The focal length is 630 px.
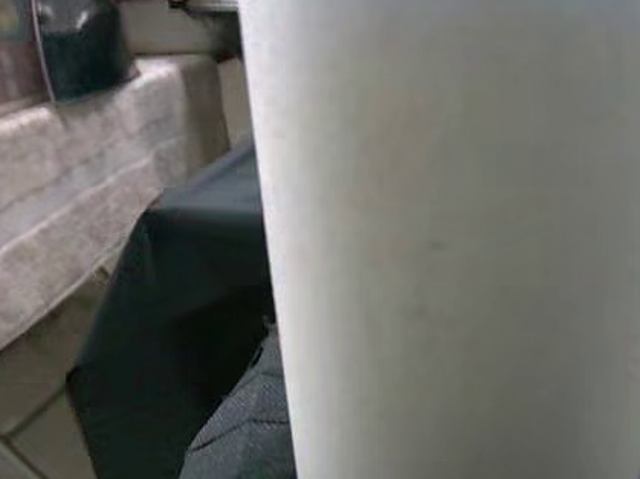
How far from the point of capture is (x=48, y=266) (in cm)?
84.8

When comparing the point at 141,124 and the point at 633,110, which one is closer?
the point at 633,110

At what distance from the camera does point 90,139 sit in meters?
0.88

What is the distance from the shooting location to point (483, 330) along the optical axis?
52 millimetres

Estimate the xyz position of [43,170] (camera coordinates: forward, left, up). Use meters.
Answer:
(0.823, 0.344, 0.086)

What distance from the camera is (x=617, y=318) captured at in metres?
0.05

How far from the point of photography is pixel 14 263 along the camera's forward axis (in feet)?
2.63

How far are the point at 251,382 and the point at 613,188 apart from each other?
4.9 cm

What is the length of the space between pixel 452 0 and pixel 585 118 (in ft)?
0.04

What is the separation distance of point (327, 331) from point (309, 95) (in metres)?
0.02

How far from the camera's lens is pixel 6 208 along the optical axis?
78.5cm

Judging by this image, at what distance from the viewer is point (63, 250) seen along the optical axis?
2.836 feet

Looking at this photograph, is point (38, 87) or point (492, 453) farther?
point (38, 87)

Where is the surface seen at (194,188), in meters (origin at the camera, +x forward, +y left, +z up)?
(0.508, 0.098, 0.040)

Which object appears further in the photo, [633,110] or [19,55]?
[19,55]

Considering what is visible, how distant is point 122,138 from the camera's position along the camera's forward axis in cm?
93.4

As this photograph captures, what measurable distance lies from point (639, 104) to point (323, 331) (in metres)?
0.03

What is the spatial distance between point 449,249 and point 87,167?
2.949ft

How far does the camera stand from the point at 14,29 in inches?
31.75

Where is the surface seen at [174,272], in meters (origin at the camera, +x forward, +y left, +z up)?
(0.513, 0.115, -0.027)
